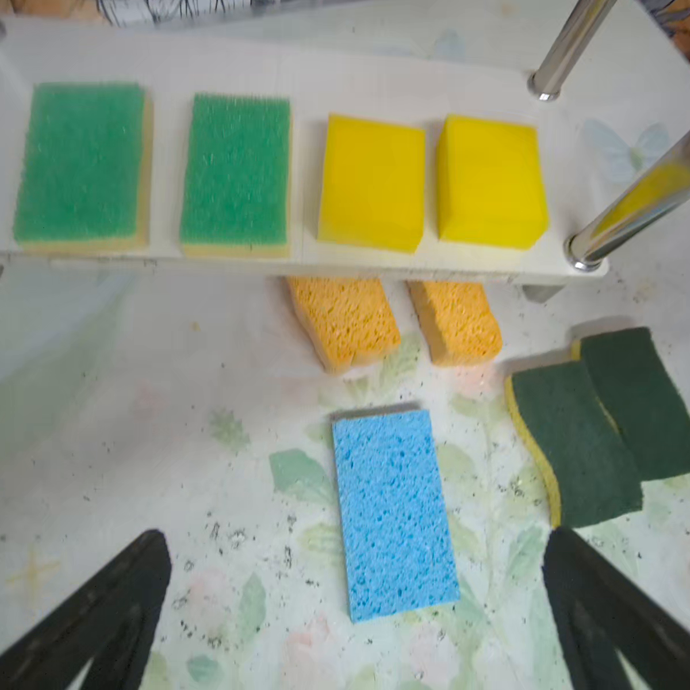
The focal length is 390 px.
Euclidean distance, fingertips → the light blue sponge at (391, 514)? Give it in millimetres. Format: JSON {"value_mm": 192}
